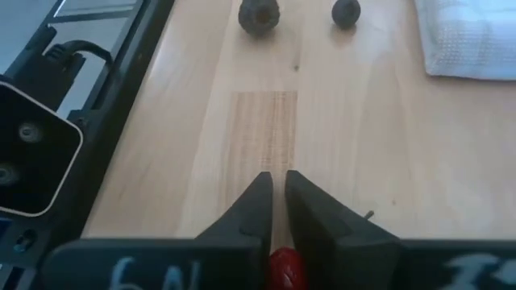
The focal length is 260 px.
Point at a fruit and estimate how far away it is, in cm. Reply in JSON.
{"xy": [350, 12], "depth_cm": 13.6}
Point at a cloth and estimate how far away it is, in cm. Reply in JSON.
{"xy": [466, 26], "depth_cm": 10.6}
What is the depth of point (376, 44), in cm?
13.6
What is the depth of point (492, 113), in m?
0.111
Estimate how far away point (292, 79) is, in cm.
13.3
